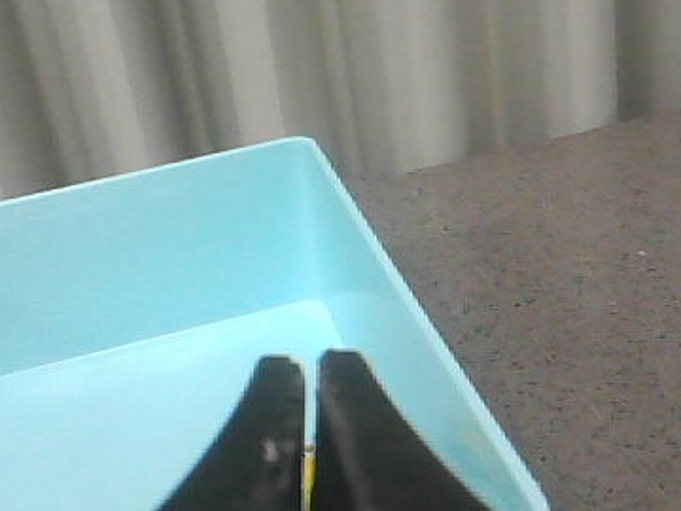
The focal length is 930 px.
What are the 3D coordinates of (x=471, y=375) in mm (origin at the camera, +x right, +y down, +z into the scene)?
(65, 59, 469)

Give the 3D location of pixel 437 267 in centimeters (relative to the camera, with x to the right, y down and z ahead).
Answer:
(5.9, 0.7, 56.6)

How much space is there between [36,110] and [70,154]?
4.1cm

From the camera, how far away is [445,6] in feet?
2.15

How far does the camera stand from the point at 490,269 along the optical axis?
55.6cm

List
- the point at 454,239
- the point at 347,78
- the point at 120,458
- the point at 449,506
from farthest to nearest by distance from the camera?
the point at 347,78, the point at 454,239, the point at 120,458, the point at 449,506

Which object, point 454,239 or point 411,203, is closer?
point 454,239

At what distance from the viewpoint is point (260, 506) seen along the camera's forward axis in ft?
0.25

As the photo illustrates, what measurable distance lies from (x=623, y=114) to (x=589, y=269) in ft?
0.78

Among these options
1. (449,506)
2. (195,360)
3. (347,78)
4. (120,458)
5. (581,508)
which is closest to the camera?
(449,506)

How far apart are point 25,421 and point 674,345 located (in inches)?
12.87

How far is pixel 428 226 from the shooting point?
61.8 cm

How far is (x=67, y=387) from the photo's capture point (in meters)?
0.50

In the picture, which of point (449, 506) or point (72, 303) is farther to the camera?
point (72, 303)

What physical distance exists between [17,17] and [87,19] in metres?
0.05

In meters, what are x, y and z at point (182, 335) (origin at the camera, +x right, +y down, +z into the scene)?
(-0.089, 0.045, 0.526)

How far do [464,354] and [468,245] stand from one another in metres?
0.12

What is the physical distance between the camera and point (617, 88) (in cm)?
72.0

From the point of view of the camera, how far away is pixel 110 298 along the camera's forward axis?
1.680ft

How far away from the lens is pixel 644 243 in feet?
1.85

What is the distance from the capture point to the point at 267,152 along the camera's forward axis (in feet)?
1.63

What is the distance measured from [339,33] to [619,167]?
22.4 cm

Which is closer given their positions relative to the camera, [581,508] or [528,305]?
[581,508]
